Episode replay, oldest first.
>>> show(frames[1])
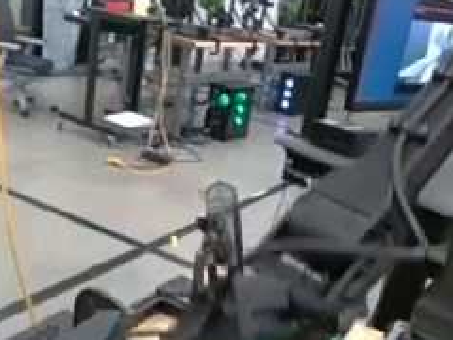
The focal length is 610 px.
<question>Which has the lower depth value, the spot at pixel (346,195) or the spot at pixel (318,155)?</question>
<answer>the spot at pixel (346,195)</answer>
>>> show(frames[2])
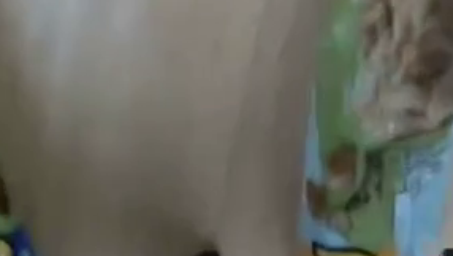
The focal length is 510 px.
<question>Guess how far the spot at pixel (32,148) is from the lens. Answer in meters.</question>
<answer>about 0.10 meters</answer>
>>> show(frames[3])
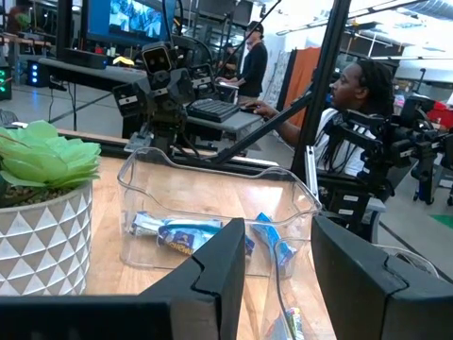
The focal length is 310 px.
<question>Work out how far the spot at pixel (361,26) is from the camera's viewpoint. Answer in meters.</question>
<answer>about 4.65 meters</answer>
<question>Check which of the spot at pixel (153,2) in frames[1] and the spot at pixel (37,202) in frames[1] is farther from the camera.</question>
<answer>the spot at pixel (153,2) in frames[1]</answer>
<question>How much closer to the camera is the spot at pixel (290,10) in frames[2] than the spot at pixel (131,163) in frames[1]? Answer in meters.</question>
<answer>4.24 meters</answer>
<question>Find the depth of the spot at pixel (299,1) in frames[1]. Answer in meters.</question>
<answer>about 5.46 meters</answer>
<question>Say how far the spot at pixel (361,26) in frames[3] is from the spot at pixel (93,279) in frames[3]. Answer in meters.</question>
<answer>about 5.41 meters</answer>
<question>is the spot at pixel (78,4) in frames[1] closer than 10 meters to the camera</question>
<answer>yes</answer>
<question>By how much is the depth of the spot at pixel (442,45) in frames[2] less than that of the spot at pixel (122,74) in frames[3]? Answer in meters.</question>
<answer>1.15 meters</answer>
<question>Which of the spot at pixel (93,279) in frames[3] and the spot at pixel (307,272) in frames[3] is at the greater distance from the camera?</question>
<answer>the spot at pixel (307,272) in frames[3]</answer>
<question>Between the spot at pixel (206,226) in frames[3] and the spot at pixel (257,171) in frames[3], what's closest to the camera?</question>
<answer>the spot at pixel (206,226) in frames[3]</answer>
